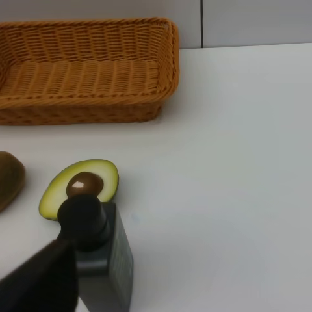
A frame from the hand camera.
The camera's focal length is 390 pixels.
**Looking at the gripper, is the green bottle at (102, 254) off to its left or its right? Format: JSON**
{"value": "left"}

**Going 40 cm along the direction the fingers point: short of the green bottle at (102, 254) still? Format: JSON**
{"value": false}

